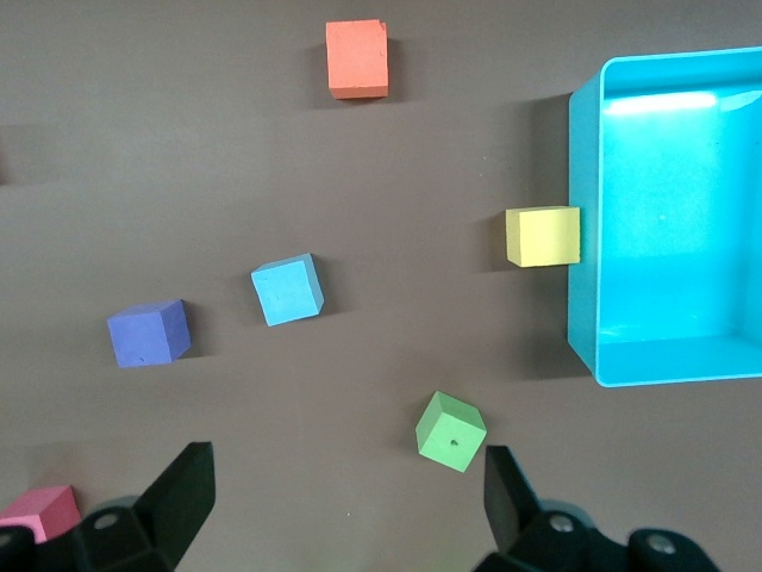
(1) How far do the fingertips need to slide left or right to match up with the blue block @ column 287, row 285? Give it in inches. Number only. Count right as positive.
Solution: -3.6
(2) How deep is the blue block @ column 287, row 285 relative to the fingertips, in the gripper's pointing direction? Give it in inches. Number only.
Solution: 13.4
(3) Please tell me how far I should go up or down in the gripper frame to center on the blue block @ column 287, row 285. Give it in inches. Number only. Use signs: + is down.
Solution: -0.9
